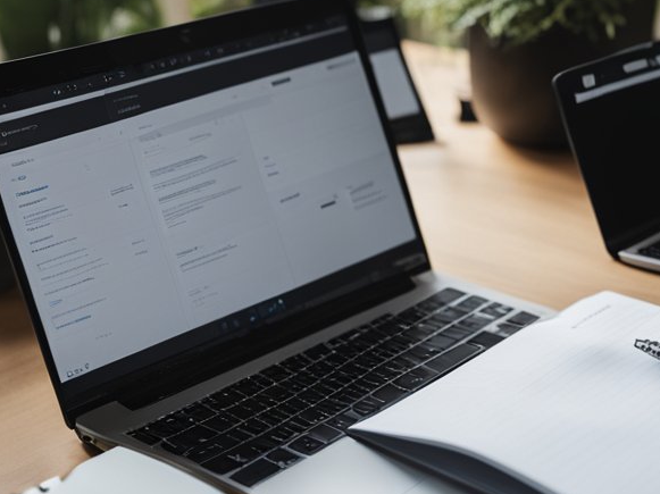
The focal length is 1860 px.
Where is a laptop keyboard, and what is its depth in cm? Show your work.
Location: (328, 385)
Edge pixels: (155, 446), (533, 314)
Span in the image = √((533 - 155)² + (446 - 314)²) = 400 px
Real span ≈ 23.2 cm
Depth = focal length × real span / span in the image = 1860 × 23.2 / 400 = 107.9 cm
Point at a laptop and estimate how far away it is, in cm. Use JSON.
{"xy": [241, 273], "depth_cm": 110.8}
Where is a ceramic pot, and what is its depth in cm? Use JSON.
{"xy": [535, 72], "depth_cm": 142.9}
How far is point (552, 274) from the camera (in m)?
1.247
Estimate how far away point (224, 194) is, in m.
1.107
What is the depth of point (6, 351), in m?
1.157
